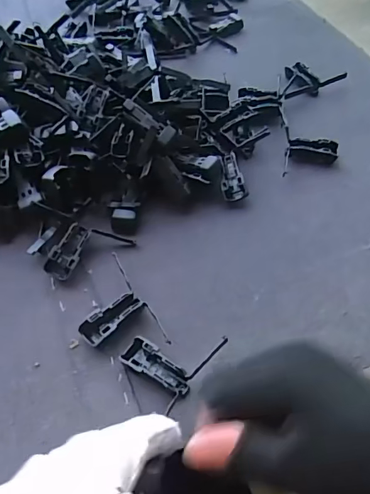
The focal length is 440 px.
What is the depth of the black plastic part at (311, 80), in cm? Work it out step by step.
Opposite edges: (284, 75), (347, 75)
Real span ≈ 7.0 cm
Span in the image = 347 − 284 = 63 px
Distance = focal length × real span / span in the image = 440 × 7.0 / 63 = 48.9 cm
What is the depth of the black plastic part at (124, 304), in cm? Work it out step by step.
Opposite edges: (111, 253), (171, 344)
Real span ≈ 7.8 cm
Span in the image = √((171 − 111)² + (344 − 253)²) = 109 px
Distance = focal length × real span / span in the image = 440 × 7.8 / 109 = 31.5 cm
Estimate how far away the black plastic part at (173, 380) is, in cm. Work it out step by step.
Opposite edges: (226, 336), (163, 414)
Real span ≈ 6.8 cm
Span in the image = √((226 − 163)² + (414 − 336)²) = 100 px
Distance = focal length × real span / span in the image = 440 × 6.8 / 100 = 29.9 cm
